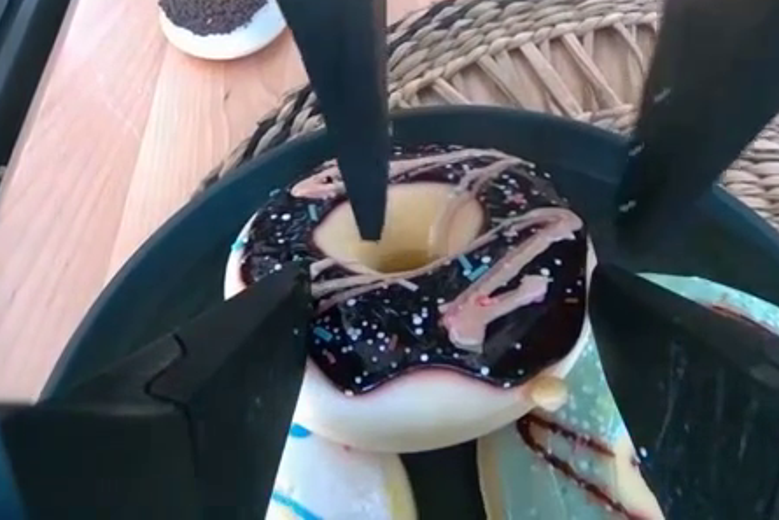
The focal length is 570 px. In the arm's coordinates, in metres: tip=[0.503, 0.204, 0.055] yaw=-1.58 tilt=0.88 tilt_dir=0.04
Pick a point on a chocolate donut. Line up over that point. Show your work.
Chocolate donut: at (449, 321)
Going straight down, the gripper lands at: (460, 309)
Error right in the image ≈ -0.002 m
Error up in the image ≈ -0.002 m
Image right, in the arm's axes = (cos(yaw), sin(yaw)) = (cos(-1.58), sin(-1.58)) = (-0.009, -1.000)
Image up, in the arm's axes = (-sin(yaw), cos(yaw)) = (1.000, -0.009)
Move = error right × image right + error up × image up = -0.002 × (-0.009, -1.000) + (-0.002) × (1.000, -0.009) = (-0.002, 0.002) m
Goal = tip + move = (0.503, 0.204) + (-0.002, 0.002) = (0.501, 0.206) m
Length of the move = √((-0.002)² + 0.002²) = 0.003 m
Already lined up (within 0.02 m)? 0.003 < 0.02, so yes
